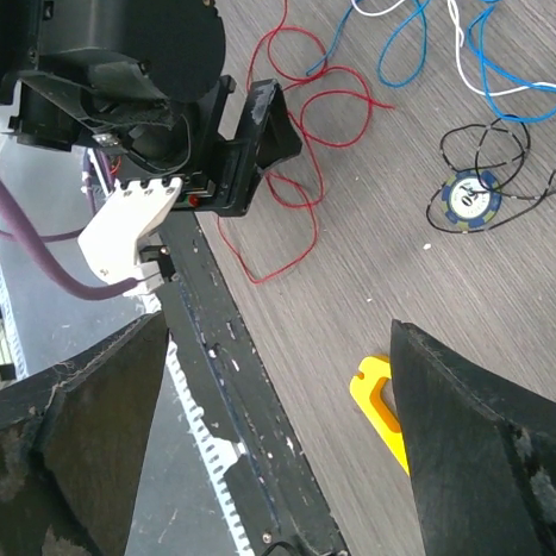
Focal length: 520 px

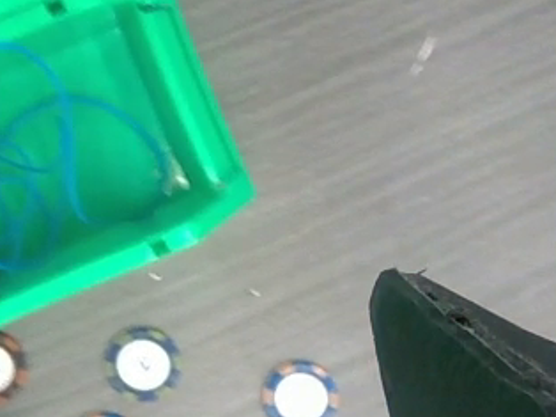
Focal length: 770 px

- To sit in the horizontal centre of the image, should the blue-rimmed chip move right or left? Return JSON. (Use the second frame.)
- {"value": "right"}
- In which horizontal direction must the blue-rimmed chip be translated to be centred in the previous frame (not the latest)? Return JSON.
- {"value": "left"}
